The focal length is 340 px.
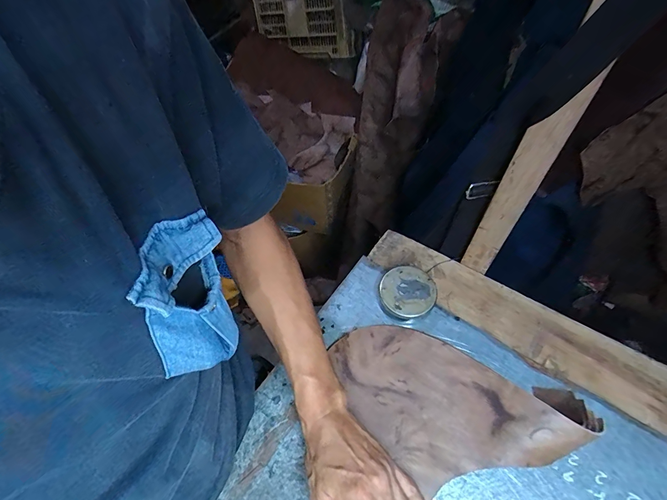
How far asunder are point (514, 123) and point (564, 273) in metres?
0.637

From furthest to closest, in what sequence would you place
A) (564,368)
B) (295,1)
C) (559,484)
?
(295,1) > (564,368) > (559,484)

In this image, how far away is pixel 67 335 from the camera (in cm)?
17.0

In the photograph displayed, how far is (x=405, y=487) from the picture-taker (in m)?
0.329

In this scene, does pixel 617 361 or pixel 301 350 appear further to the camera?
pixel 617 361

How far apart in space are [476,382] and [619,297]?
1.175 m

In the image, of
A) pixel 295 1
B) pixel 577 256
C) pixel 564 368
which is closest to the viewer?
pixel 564 368

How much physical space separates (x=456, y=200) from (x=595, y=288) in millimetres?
589

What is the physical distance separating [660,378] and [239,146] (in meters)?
0.547

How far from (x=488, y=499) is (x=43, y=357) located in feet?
1.333

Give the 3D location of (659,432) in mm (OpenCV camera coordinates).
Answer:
(362, 203, 376)

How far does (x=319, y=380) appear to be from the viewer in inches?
13.75

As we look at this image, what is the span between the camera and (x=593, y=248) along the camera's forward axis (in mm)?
1114

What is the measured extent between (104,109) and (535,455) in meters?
0.452

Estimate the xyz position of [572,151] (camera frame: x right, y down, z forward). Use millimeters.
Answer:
(649, -267, 915)

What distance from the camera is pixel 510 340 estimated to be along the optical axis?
441 millimetres

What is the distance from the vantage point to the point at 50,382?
0.575 feet

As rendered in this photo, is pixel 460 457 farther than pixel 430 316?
No

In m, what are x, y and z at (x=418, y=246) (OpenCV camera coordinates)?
(0.132, -0.006, 0.527)

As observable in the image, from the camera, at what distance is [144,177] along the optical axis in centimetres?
20.2

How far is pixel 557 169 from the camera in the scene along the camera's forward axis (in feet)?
3.150

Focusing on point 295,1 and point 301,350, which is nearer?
point 301,350

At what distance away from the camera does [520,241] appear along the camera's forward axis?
4.139 feet
